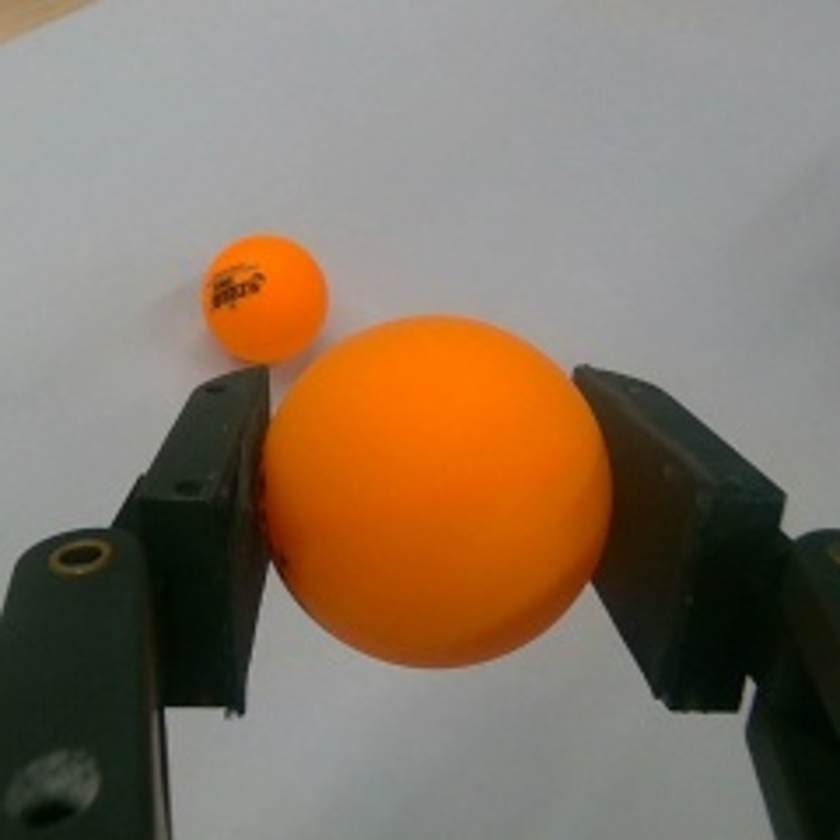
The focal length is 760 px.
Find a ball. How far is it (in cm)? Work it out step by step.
Location: (264, 299)
Opposite edges: (201, 299), (327, 299)
Apparent size = 327 - 201 = 126 px
Actual size ≈ 3.9 cm
Depth = focal length × actual size / apparent size = 760 × 3.9 / 126 = 23.5 cm
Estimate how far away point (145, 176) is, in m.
0.297
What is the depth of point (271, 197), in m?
0.296
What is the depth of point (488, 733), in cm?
19.9
